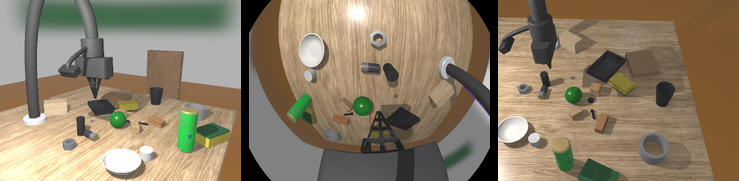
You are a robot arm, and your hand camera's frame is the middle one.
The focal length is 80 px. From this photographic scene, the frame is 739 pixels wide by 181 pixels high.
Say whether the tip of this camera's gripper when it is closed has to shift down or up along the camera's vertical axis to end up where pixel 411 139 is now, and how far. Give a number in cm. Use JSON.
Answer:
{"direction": "down", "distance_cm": 34.9}

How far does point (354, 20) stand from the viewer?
0.536 feet

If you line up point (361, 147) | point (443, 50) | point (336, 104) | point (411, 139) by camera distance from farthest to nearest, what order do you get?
point (411, 139), point (361, 147), point (336, 104), point (443, 50)

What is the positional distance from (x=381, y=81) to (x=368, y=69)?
0.218 feet

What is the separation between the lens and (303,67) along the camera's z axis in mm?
233

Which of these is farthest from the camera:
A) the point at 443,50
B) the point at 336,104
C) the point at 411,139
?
the point at 411,139

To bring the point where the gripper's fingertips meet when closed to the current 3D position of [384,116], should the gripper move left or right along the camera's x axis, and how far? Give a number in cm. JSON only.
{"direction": "right", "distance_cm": 5.2}

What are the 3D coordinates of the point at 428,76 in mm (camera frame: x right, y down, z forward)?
(212, -49, 244)

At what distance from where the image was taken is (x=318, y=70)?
24.1cm

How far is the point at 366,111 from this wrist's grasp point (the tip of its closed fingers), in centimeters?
10.4

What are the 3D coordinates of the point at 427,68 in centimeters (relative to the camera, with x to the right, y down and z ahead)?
(19.9, -7.4, 22.8)

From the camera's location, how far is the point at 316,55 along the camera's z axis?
0.685 feet

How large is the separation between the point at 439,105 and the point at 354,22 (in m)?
0.406

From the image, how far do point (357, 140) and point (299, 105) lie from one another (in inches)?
17.11

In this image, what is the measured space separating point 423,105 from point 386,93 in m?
0.193

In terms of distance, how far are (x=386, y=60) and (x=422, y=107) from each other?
27.3 cm

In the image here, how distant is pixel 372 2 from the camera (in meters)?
0.132

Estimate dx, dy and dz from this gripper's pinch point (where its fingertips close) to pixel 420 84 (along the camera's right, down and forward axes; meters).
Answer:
(0.171, -0.060, 0.114)

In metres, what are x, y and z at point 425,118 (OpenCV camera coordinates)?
(0.311, 0.156, 0.370)

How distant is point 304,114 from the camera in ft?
1.038

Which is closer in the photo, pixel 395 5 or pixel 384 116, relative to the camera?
pixel 395 5

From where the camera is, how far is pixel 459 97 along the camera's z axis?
131.0cm

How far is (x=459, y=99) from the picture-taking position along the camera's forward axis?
1346 millimetres

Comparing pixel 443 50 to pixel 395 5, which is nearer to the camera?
pixel 395 5

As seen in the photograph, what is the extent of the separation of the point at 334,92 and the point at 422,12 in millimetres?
402

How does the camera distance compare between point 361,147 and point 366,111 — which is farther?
point 361,147

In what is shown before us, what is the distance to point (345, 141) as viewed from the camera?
524 millimetres
